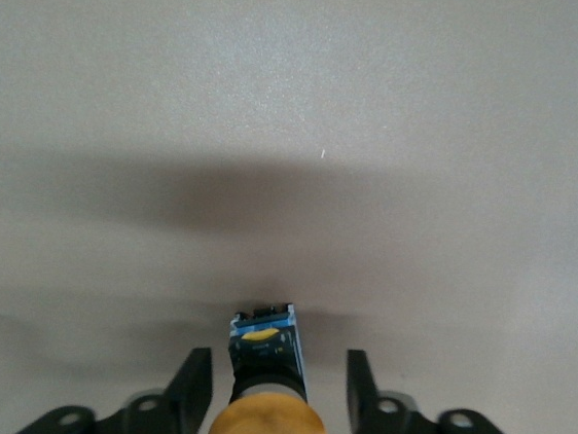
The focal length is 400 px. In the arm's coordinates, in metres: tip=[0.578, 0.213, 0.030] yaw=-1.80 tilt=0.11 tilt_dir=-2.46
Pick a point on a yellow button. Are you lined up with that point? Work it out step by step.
Yellow button: pixel (268, 432)
Going straight down, the gripper lands at: (281, 371)
Offset right in the image ≈ -0.005 m
Offset up in the image ≈ 0.006 m (measured parallel to the ground, though from here the point appears below the landing spot)
Image right, in the arm's axes = (cos(yaw), sin(yaw)) = (cos(-1.80), sin(-1.80)) = (-0.227, -0.974)
Image up, in the arm's axes = (-sin(yaw), cos(yaw)) = (0.974, -0.227)
Move = offset right × image right + offset up × image up = -0.005 × (-0.227, -0.974) + 0.006 × (0.974, -0.227) = (0.007, 0.004) m
New position = tip + move = (0.578, 0.213) + (0.007, 0.004) = (0.585, 0.217) m
Distance to move = √(0.007² + 0.004²) = 0.008 m
Lined up (within 0.02 m)? 0.008 < 0.02, so yes
